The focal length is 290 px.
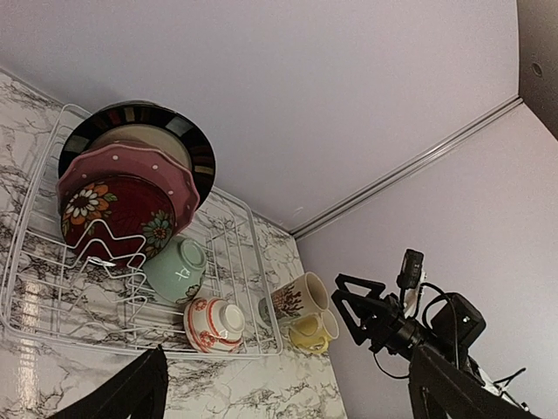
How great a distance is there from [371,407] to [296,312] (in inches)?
16.18

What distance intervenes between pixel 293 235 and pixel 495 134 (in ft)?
2.56

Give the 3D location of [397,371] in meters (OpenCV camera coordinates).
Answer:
(0.307, 0.426, 0.686)

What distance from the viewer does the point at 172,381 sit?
367 mm

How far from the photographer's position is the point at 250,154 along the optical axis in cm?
70.5

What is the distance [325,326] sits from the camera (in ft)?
2.11

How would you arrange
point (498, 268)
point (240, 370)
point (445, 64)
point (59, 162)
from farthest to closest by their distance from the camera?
point (498, 268) > point (445, 64) > point (240, 370) > point (59, 162)

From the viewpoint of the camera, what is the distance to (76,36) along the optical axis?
0.35 metres

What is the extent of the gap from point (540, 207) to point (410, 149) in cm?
44.1

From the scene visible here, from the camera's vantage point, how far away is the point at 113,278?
0.38 meters

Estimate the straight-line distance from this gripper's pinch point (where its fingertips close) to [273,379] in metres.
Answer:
0.54

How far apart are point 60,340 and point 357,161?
80.5cm

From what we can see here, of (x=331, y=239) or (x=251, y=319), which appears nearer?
(x=251, y=319)

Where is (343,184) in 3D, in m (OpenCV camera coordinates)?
(0.184, -0.095, 0.901)

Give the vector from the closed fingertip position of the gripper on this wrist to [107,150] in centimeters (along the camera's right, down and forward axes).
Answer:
(-20.0, -12.6, 19.2)

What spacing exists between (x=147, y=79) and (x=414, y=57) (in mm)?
573

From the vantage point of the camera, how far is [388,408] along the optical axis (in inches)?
25.88

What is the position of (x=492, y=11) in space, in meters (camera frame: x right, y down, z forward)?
(0.497, -0.487, 0.465)

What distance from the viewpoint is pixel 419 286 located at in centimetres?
37.1

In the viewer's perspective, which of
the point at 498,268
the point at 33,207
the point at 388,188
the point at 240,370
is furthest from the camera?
the point at 388,188

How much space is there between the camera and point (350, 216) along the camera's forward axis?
97.5 centimetres

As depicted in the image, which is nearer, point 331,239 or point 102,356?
point 102,356

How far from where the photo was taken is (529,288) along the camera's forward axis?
1.886 feet

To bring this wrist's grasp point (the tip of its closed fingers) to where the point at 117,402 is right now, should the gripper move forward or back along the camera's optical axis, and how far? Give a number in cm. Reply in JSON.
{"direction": "back", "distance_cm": 3.4}

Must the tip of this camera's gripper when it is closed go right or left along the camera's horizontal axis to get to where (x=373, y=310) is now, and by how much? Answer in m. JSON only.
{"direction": "right", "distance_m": 0.116}

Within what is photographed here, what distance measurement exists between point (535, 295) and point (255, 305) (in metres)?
0.73

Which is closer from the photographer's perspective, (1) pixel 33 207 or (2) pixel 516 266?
(1) pixel 33 207
